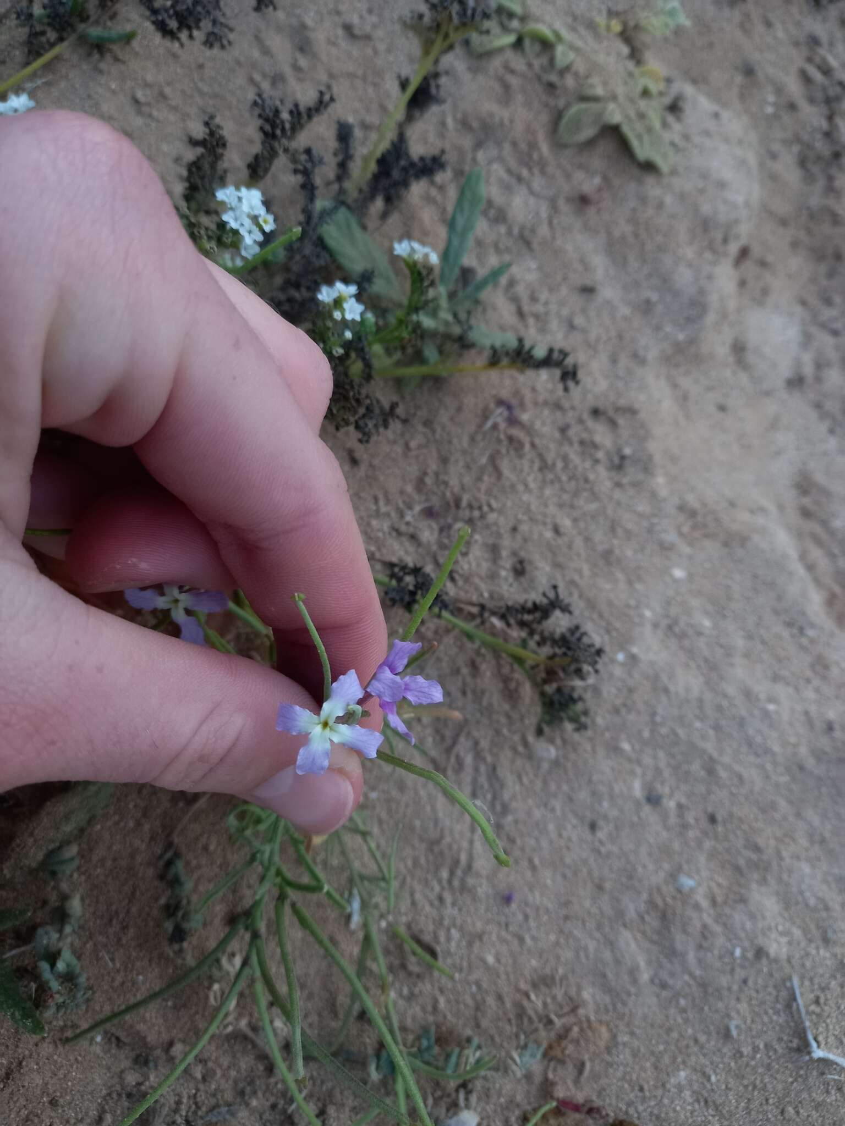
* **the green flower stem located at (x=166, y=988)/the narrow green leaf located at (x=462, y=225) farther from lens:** the narrow green leaf
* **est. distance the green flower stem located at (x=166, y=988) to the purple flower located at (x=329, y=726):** 6 centimeters
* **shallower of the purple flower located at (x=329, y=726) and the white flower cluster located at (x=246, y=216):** the purple flower
